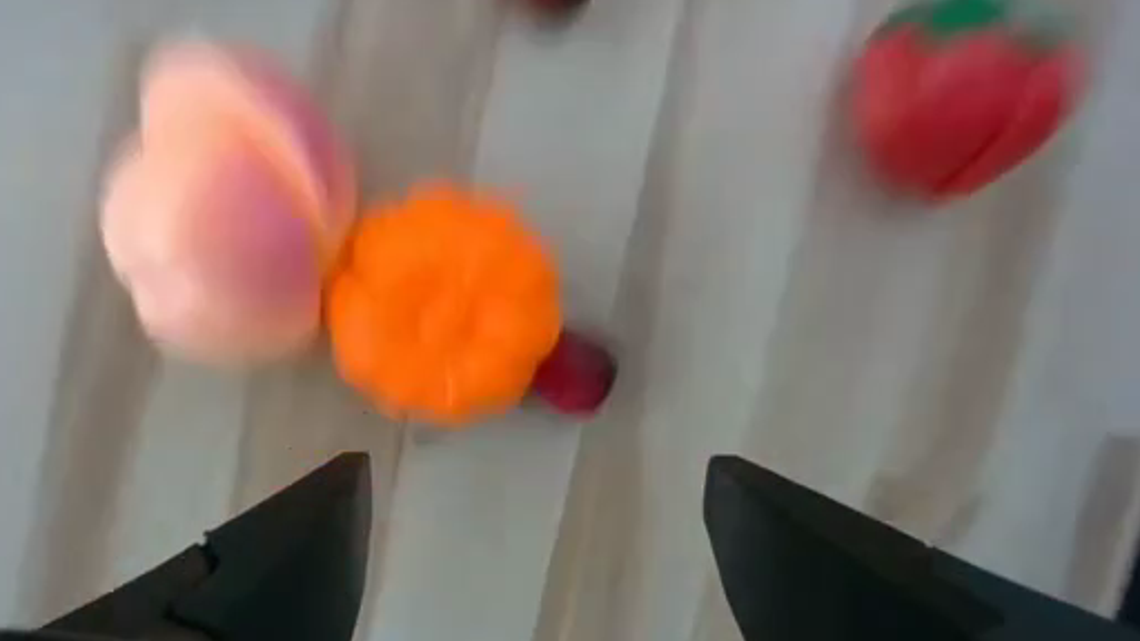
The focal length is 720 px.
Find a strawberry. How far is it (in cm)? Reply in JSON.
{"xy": [962, 87], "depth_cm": 15.9}
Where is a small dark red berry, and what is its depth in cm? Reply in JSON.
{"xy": [575, 370], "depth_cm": 17.0}
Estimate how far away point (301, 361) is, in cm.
17.9
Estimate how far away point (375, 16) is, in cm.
17.1
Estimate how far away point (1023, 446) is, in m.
0.216
